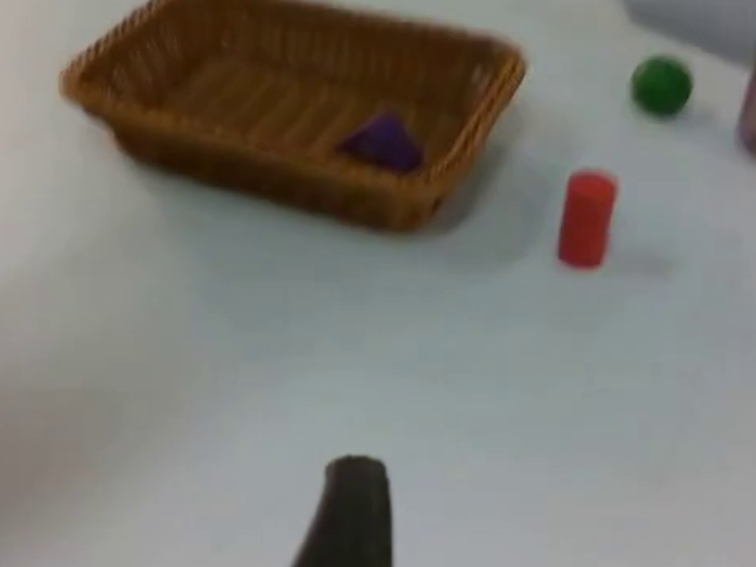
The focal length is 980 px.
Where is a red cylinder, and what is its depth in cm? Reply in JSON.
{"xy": [592, 189], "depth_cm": 58.3}
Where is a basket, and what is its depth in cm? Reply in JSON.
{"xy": [226, 84], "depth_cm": 78.5}
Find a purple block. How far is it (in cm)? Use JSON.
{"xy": [381, 144], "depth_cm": 67.6}
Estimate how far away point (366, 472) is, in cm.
11.1
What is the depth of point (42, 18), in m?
0.89
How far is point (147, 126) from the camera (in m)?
0.65
